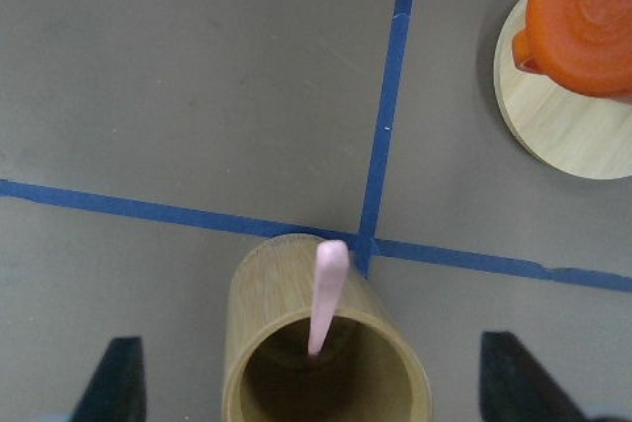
<question>How far above or below the gripper's pointing line is the orange cup at pixel column 601, row 32 in the wrist camera image? Report lengths in inches. Roughly is fine. Format: JSON Positive means up.</question>
<answer>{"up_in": 3}</answer>
<question>distance left right from fingers to the orange cup at pixel column 601, row 32? Report lengths in inches. Roughly is fine. Format: JSON Positive means right.</question>
<answer>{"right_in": 4}</answer>
<question>What's the forward offset of the orange cup at pixel column 601, row 32 from the fingertips along the tool axis? Report lengths in inches. Roughly is fine. Format: JSON</question>
<answer>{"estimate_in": 2}</answer>
